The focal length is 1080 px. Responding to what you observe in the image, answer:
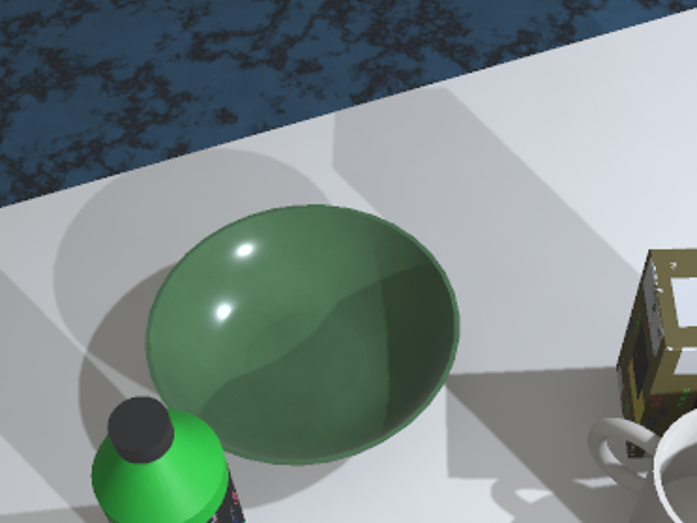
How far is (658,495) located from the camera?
53.5 cm

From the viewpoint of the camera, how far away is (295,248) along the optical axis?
715mm

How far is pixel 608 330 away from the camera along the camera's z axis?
69.1 cm

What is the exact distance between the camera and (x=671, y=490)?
0.618 metres

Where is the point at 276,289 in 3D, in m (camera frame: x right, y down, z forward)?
(-0.048, 0.019, 0.714)

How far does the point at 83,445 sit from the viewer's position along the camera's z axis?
2.162 ft

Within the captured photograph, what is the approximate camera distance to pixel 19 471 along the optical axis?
2.131ft

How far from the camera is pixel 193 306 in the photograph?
68.9 cm

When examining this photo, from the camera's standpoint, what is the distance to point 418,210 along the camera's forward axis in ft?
2.497

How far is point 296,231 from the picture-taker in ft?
2.338
